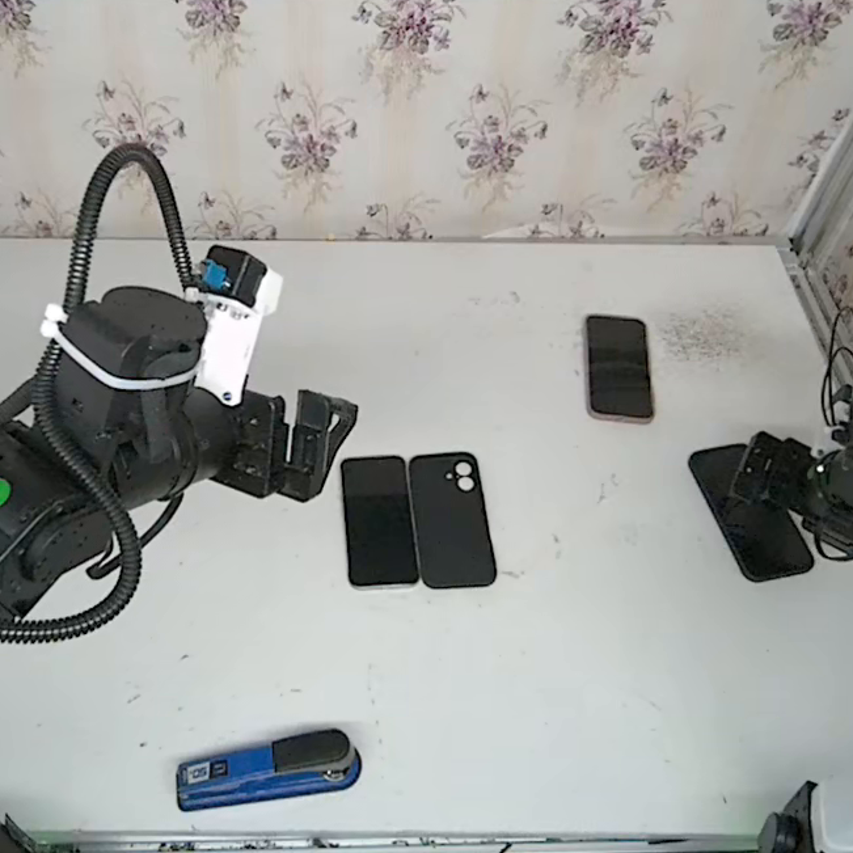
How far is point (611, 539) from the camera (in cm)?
97.7
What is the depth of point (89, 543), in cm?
47.2
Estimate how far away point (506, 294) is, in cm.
119.9
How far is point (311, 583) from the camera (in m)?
0.934
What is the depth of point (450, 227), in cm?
127.1
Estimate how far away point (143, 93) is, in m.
1.149
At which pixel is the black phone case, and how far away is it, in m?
(455, 527), 0.979 m
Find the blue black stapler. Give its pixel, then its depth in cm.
(300, 763), 77.9 cm
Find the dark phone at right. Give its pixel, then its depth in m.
(613, 346), 1.140 m
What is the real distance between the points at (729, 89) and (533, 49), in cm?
24.5
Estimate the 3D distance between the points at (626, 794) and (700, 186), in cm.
76.4
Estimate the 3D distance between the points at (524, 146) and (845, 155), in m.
0.392
